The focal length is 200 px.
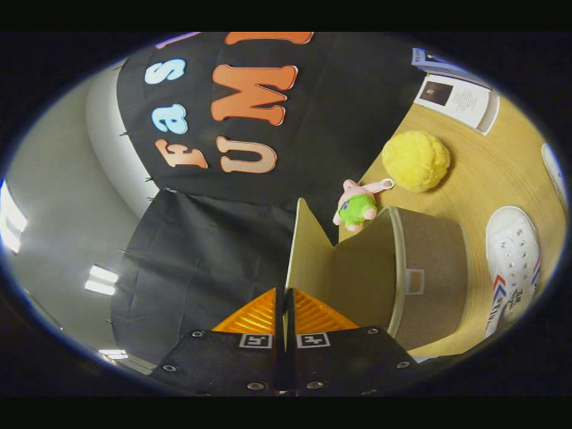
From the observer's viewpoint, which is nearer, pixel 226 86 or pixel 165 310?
pixel 226 86

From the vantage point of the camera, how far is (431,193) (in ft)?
1.027

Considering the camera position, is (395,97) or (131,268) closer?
(395,97)

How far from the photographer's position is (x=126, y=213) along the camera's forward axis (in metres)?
1.476

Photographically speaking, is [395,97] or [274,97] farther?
[274,97]

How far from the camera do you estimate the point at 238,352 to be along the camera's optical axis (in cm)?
5.7

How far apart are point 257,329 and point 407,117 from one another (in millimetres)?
678

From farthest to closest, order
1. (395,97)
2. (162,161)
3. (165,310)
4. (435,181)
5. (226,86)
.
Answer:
(162,161) > (165,310) > (226,86) > (395,97) > (435,181)

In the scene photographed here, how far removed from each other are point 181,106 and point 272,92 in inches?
16.96

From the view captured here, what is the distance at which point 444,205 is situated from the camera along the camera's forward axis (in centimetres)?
26.7

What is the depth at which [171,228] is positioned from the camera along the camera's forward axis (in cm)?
105.9

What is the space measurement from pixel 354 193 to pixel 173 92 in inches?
35.99

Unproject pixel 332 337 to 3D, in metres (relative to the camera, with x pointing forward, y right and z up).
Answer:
(0.069, 0.021, -0.063)

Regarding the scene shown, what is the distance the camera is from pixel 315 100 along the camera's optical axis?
1.972 ft

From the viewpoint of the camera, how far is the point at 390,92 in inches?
18.51

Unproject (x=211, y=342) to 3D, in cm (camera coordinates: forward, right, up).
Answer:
(6.2, -3.2, -6.2)

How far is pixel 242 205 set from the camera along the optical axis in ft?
4.155

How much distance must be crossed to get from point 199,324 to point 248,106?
3.974 feet

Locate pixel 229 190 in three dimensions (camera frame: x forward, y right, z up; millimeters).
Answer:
(1153, -344, 167)

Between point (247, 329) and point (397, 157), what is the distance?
390mm

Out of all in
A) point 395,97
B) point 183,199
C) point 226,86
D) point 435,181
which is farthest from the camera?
point 183,199

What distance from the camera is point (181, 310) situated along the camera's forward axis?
0.816 meters

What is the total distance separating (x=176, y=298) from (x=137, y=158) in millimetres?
1053
